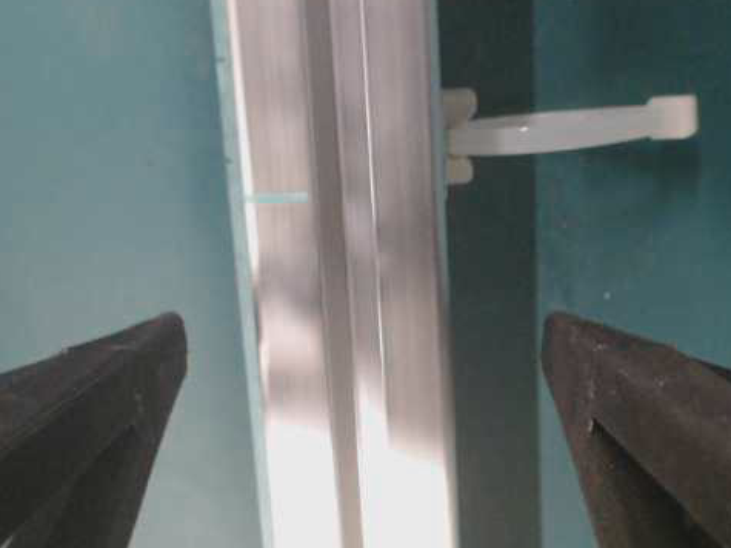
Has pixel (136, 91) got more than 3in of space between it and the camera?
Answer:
yep
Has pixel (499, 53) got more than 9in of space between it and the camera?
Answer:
nope
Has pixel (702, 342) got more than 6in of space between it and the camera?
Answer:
yep
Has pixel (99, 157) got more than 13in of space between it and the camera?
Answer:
nope
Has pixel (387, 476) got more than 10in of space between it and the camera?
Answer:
nope
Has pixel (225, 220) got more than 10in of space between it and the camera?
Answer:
nope
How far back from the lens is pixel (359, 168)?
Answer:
approximately 5.9in
